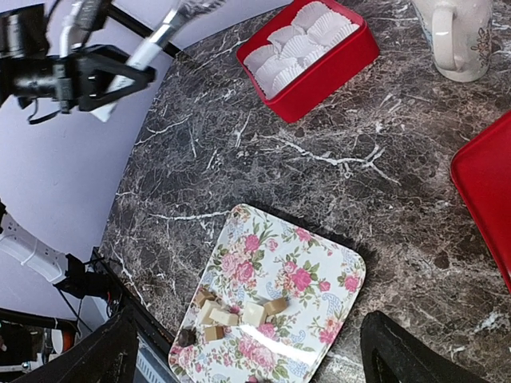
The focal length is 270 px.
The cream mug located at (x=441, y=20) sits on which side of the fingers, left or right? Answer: Right.
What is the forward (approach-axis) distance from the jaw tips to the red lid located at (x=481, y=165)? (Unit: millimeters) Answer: 131 mm.
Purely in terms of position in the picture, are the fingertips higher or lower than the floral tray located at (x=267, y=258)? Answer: Lower.
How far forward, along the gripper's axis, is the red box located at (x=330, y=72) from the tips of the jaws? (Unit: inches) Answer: 12 in.
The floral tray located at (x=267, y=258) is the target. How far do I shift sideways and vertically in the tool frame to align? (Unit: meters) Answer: Right: 0.02 m and down: 0.14 m.
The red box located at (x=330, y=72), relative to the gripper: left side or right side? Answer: Right.
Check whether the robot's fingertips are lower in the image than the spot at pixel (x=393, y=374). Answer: No.
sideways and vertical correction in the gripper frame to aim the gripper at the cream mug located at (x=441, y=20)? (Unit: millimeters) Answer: Right: 151 mm and up: 145 mm.
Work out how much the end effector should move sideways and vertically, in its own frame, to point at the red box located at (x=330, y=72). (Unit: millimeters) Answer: Right: 108 mm and up: 89 mm.
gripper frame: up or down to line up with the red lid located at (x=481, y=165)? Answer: Up.
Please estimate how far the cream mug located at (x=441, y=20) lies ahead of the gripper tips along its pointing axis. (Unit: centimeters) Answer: 13 cm.
